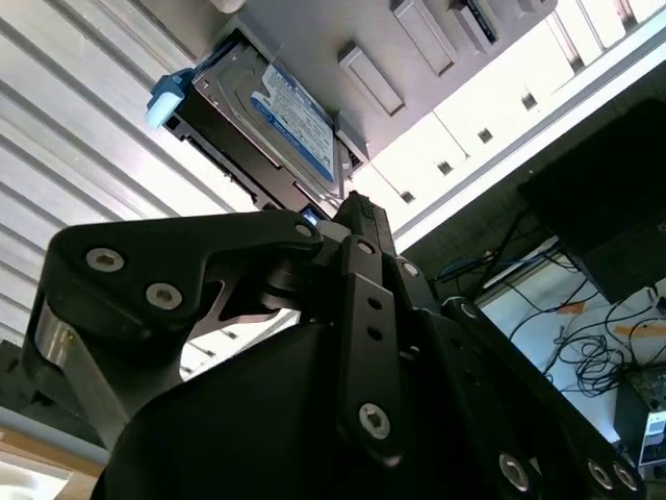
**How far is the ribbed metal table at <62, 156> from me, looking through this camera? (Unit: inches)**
approx. 12.9 in

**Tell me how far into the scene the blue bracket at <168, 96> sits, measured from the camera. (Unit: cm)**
approx. 14.8 cm

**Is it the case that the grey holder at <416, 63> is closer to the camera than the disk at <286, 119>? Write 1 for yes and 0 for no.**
0

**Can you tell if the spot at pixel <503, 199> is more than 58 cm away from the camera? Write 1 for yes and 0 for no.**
1

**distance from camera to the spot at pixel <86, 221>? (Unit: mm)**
approx. 361 mm

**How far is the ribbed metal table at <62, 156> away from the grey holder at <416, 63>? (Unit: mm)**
approx. 284 mm

